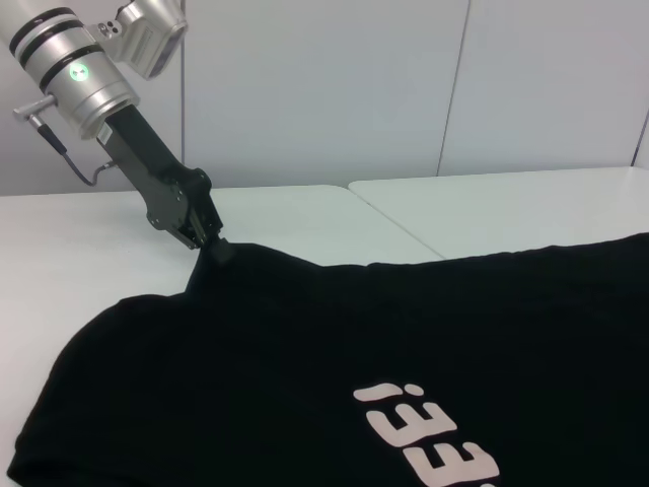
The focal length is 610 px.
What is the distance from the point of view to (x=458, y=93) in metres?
0.932

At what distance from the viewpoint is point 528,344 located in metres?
0.505

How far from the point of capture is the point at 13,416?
1.238ft

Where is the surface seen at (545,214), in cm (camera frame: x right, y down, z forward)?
(28.3, -4.0, 81.8)

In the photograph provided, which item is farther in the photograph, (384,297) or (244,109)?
(244,109)

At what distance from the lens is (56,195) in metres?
0.711

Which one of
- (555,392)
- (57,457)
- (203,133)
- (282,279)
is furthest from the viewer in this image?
(203,133)

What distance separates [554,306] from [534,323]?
0.144 feet

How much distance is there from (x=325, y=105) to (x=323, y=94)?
0.014m

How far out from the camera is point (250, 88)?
0.819m

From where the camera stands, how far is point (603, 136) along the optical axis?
106.5cm

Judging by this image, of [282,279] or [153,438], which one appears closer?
[153,438]

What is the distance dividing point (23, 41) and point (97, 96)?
0.069 meters

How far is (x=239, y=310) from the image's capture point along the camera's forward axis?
0.492 metres

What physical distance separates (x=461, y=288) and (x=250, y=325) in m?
0.217

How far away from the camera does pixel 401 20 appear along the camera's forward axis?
85.3cm

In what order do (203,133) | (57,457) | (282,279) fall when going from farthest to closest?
(203,133), (282,279), (57,457)

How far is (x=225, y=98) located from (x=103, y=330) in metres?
0.452

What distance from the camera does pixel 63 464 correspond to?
1.105ft

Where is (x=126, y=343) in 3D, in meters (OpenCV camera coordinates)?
(-0.143, 0.069, 0.432)

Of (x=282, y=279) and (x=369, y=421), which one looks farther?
(x=282, y=279)

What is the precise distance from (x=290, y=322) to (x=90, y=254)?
223 millimetres

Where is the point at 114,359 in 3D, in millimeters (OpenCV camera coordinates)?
(-147, 78, 418)
